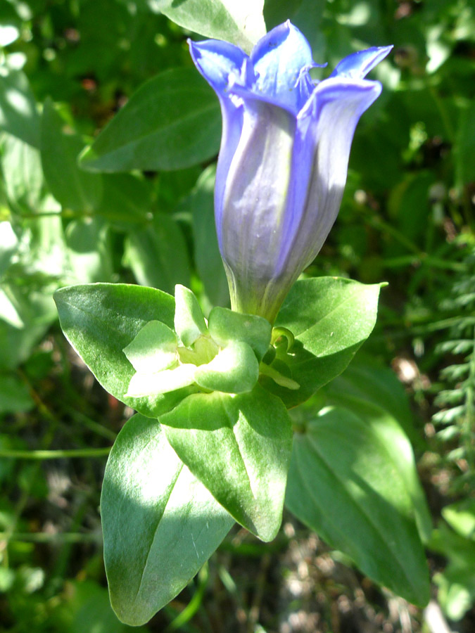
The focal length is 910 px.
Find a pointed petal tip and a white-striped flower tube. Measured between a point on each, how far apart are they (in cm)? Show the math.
Pointed petal tip: pixel (361, 62), depth ~ 11.9 cm
White-striped flower tube: pixel (280, 157), depth ~ 12.0 cm
Offset across the image ~ 1.6 cm
Depth offset = 12.0 - 11.9 = 0.1 cm
Total distance = sqrt(offset across the image**2 + depth offset**2) = sqrt(1.6**2 + 0.1**2) = 1.6 cm
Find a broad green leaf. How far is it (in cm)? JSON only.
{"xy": [153, 522], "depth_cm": 13.5}
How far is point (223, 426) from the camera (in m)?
0.133
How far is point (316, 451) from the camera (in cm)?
16.9
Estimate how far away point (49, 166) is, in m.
0.192
